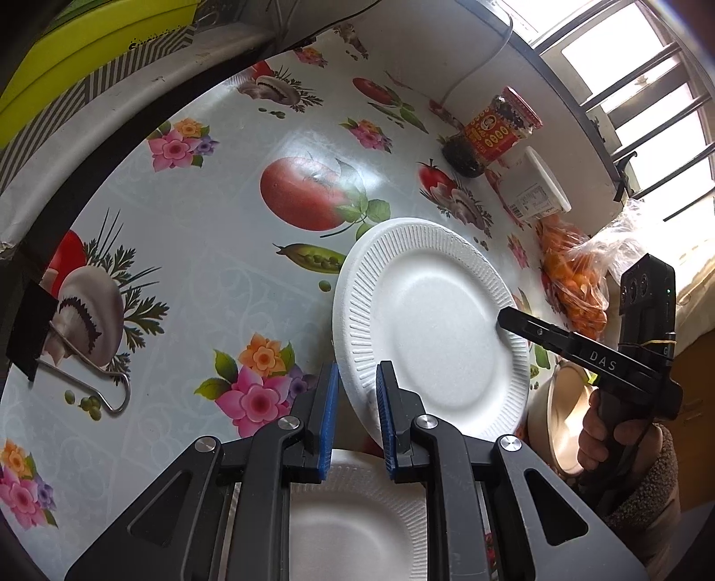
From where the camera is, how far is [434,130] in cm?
33.9

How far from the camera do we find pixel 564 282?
34.8 cm

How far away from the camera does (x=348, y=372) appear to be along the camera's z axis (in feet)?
0.41

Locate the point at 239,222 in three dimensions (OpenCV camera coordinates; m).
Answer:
(-0.071, -0.047, 0.152)

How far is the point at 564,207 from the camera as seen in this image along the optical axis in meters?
0.30

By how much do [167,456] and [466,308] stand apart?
0.700 ft

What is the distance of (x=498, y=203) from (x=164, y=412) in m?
0.44

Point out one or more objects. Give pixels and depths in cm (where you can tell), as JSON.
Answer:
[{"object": "binder clip", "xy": [66, 352]}, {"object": "beige bowl", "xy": [558, 420], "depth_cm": 24.2}, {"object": "white foam plate", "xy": [429, 330], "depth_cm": 17.1}]

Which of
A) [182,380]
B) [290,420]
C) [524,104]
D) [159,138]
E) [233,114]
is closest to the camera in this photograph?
[290,420]

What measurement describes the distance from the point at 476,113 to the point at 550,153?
6.71 inches

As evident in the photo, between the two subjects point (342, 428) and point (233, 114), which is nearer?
point (342, 428)

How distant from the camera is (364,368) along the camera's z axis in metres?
0.13

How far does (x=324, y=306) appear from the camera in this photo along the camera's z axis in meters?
0.16

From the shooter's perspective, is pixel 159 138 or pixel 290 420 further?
pixel 159 138

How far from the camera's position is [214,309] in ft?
0.43

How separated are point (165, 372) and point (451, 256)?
0.652 ft

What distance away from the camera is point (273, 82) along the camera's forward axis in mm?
210

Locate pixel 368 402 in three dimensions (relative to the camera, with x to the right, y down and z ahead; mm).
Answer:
(6, 47, 121)
